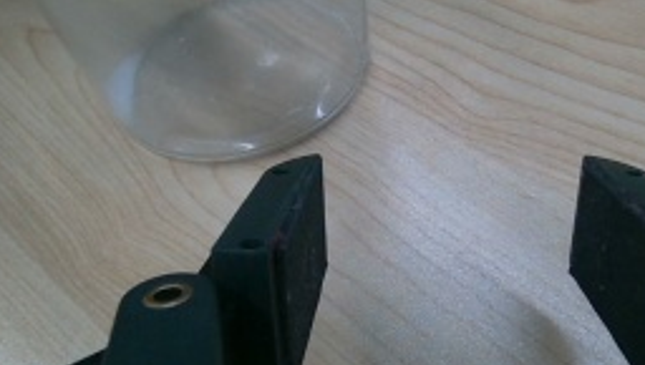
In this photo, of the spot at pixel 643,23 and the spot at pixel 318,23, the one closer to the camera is the spot at pixel 318,23.
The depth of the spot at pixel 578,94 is 146 mm.
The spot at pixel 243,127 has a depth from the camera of 140 mm.
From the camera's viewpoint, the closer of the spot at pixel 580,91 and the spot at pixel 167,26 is the spot at pixel 167,26.
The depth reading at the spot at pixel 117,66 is 129 mm.
